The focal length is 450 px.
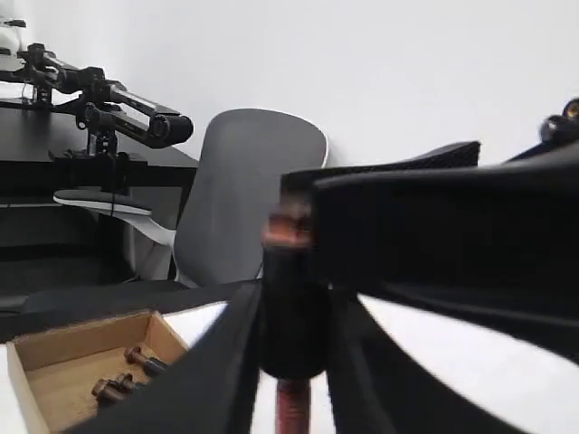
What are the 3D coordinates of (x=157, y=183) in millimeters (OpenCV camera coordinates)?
(-414, -42, 1400)

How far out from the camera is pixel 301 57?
109.4 cm

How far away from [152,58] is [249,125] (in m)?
0.701

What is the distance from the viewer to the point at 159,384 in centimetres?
7.1

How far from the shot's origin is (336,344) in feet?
0.328

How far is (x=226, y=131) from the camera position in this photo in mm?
1247

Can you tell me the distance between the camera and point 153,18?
1.651 m

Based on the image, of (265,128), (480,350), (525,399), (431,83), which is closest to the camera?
(525,399)

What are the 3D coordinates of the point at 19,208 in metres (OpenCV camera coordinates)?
(-1.418, 0.057, 2.363)

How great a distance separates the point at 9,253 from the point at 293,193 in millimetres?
2164

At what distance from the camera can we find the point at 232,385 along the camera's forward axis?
2.79 inches

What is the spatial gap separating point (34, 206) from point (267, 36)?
6.201ft

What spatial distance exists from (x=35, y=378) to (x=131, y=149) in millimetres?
1058

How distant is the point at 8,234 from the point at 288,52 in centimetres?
165.0

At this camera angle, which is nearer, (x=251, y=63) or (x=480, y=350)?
(x=480, y=350)

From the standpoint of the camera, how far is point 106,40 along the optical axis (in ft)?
6.497

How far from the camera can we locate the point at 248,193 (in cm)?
110.7

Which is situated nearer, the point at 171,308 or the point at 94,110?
the point at 171,308

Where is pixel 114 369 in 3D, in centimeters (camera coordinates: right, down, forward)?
(-18.8, 18.4, 48.3)

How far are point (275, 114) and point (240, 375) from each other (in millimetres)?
1112

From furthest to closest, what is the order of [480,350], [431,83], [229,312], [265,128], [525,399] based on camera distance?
[265,128]
[431,83]
[480,350]
[525,399]
[229,312]

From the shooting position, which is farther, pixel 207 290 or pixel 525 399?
pixel 207 290

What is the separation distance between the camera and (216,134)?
1265 millimetres
